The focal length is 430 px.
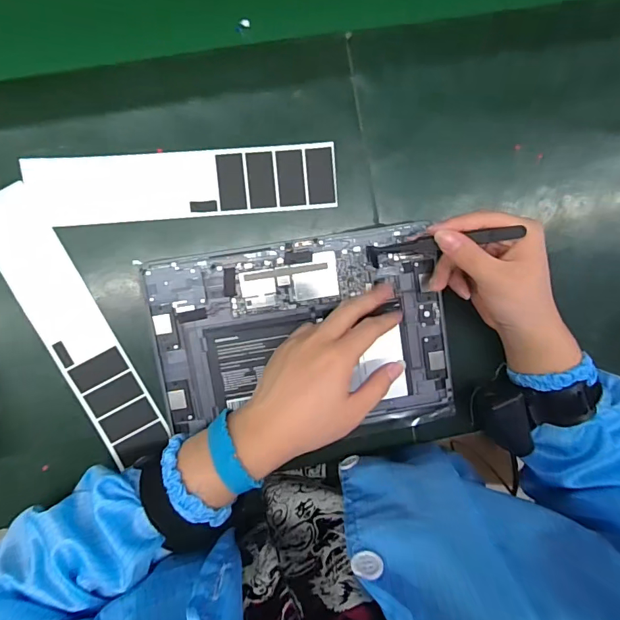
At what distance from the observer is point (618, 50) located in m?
0.412

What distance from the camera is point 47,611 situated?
0.953 feet

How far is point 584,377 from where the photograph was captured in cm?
36.3

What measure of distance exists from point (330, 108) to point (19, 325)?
0.340 metres

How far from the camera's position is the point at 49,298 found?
1.275 ft

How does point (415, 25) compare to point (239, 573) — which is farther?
point (415, 25)

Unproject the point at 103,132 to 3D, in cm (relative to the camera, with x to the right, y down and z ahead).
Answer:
(-18.1, -15.5, 37.9)

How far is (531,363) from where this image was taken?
1.217ft

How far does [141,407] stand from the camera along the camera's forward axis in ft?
1.326

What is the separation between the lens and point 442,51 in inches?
15.62

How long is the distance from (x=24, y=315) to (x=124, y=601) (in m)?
0.253

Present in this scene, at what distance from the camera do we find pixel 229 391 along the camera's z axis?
15.03 inches

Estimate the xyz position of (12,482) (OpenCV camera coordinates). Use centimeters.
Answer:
(-27.3, 15.8, 39.7)

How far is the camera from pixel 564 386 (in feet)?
1.199

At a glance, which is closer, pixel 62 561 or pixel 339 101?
pixel 62 561

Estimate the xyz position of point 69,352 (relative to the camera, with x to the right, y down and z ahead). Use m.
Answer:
(-0.219, 0.039, 0.394)

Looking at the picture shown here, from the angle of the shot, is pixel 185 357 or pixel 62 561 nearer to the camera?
pixel 62 561

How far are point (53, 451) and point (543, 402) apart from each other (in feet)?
1.461

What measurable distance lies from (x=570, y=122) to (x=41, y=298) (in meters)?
0.517

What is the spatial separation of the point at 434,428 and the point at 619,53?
1.317 feet

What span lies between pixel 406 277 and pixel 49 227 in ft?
1.046
